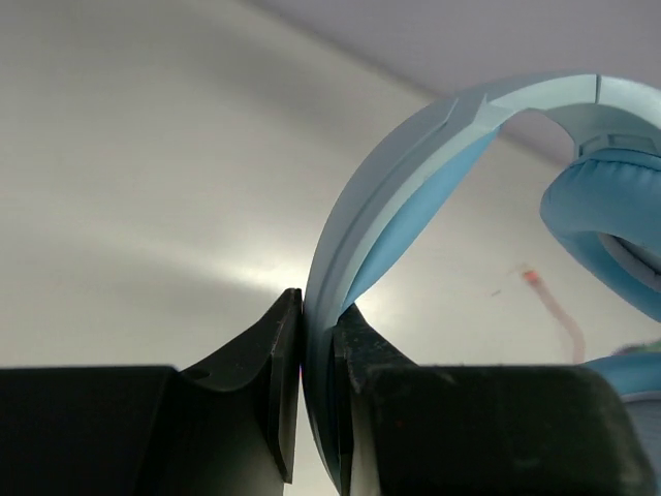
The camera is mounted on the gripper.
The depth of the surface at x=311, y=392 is 11.6 centimeters.
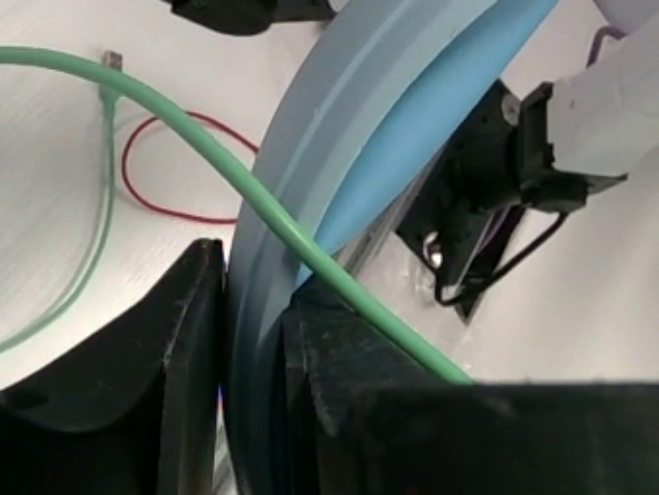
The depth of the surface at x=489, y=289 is 66.9 centimeters.
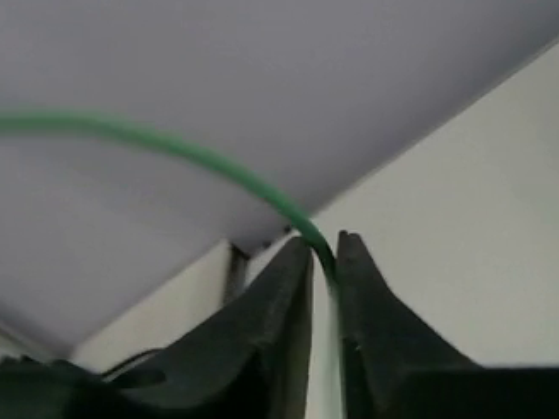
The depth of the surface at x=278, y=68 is 64.0 centimeters.
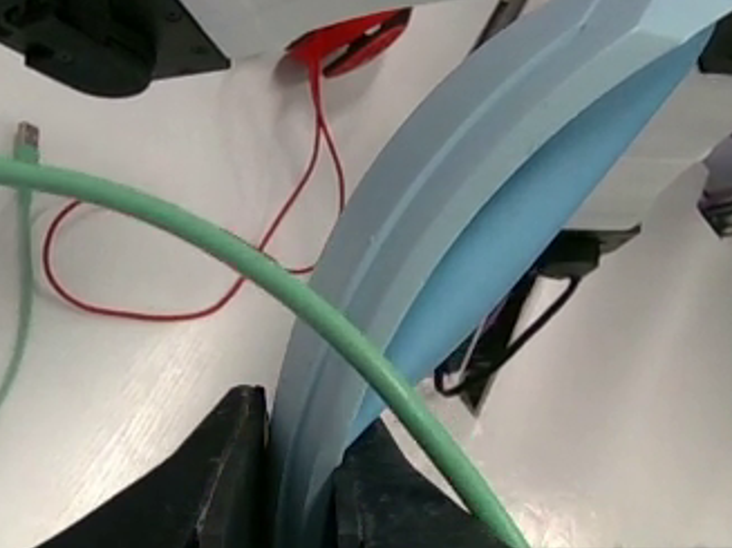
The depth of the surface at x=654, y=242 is 82.6 centimeters.
